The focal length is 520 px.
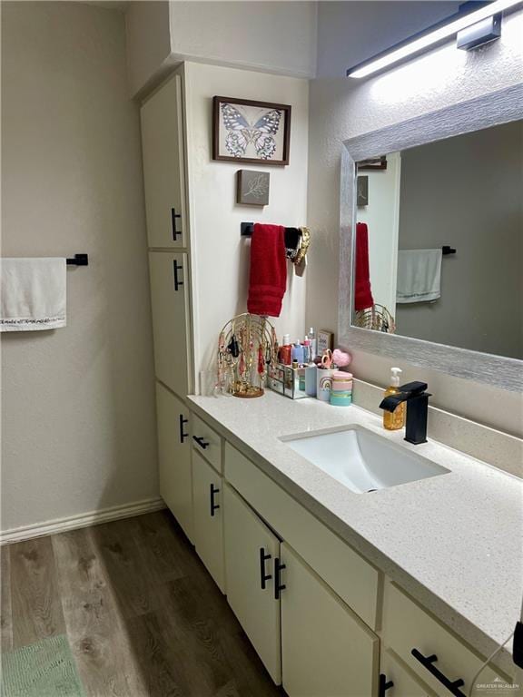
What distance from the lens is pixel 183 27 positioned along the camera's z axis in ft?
5.88

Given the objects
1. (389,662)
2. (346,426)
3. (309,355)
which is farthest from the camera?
(309,355)

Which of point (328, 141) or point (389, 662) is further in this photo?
point (328, 141)

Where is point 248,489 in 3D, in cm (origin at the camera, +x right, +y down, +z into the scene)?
(-4, 44, 162)

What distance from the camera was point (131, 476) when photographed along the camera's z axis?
2.73m

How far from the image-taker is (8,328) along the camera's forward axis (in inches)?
90.9

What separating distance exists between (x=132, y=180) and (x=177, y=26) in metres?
0.83

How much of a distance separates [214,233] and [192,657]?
156 centimetres

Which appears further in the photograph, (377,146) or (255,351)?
(255,351)

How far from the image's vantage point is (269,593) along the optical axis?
1.54m

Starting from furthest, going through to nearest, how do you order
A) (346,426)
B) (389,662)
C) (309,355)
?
1. (309,355)
2. (346,426)
3. (389,662)

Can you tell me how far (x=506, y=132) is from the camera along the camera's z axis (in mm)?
1327

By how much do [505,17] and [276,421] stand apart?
130 centimetres

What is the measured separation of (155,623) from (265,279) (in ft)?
4.59

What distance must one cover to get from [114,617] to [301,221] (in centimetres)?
176

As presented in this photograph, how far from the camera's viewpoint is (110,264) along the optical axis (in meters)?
2.51

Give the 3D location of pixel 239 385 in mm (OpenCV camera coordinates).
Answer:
(-91, 150, 2113)

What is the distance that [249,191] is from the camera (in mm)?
2047

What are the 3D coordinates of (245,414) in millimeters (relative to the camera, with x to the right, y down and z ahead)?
(-56, 234, 1843)

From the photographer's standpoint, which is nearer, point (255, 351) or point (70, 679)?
point (70, 679)

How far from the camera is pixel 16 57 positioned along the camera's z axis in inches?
86.7

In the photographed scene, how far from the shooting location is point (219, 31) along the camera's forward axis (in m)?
1.85

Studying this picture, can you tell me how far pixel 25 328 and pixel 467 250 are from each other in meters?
1.86
